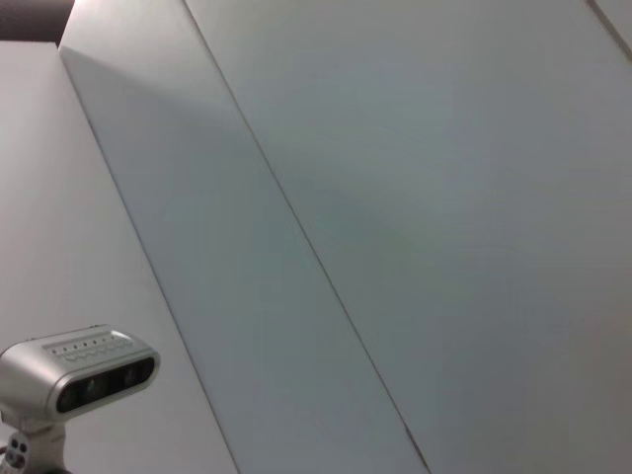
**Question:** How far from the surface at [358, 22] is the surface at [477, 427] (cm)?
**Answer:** The distance is about 43.7 centimetres.

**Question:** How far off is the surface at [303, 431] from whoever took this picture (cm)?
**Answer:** The surface at [303, 431] sits about 80.6 centimetres away.

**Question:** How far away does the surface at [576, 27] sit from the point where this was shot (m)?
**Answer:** The surface at [576, 27] sits about 0.488 metres away.

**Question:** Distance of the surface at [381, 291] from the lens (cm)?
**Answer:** It's 67.1 centimetres away.

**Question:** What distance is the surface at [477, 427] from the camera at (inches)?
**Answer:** About 24.1 inches from the camera.

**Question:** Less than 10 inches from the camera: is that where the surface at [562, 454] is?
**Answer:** no

